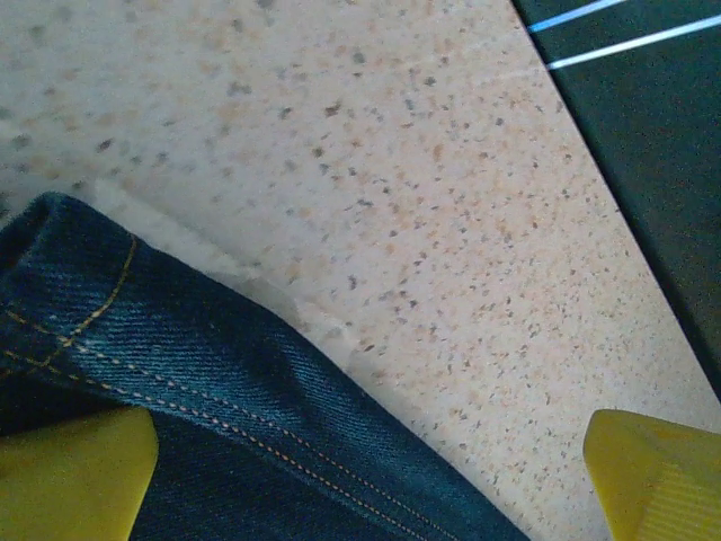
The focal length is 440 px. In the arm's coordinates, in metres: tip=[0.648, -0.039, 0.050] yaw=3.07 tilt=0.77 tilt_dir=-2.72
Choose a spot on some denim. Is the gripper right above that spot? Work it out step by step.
Denim: pixel (278, 450)
Where the gripper would land: (287, 383)
Offset right in the image ≈ -0.003 m
Offset up in the image ≈ -0.019 m
Image right, in the arm's axes = (cos(yaw), sin(yaw)) = (cos(3.07), sin(3.07)) = (-0.997, 0.072)
Image up, in the arm's axes = (-sin(yaw), cos(yaw)) = (-0.072, -0.997)
Move = offset right × image right + offset up × image up = -0.003 × (-0.997, 0.072) + (-0.019) × (-0.072, -0.997) = (0.004, 0.019) m
Goal = tip + move = (0.648, -0.039) + (0.004, 0.019) = (0.652, -0.020) m
Length of the move = √(0.004² + 0.019²) = 0.019 m
Lined up (within 0.02 m)? 0.019 < 0.02, so yes
